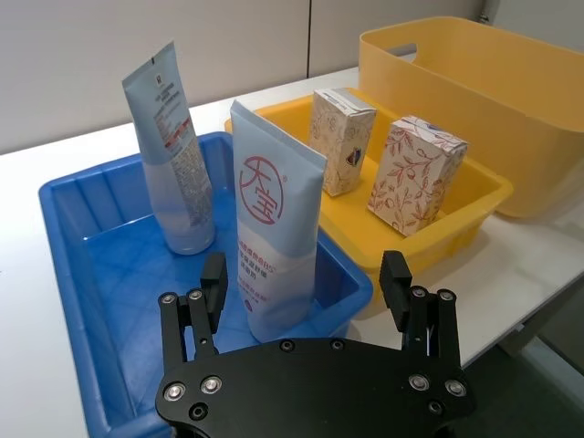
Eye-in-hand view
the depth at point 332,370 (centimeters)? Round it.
11
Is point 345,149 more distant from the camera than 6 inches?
yes
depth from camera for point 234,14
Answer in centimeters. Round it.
49
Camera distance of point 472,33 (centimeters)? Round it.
52
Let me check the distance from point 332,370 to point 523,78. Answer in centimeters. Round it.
53
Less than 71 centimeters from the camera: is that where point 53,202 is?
yes
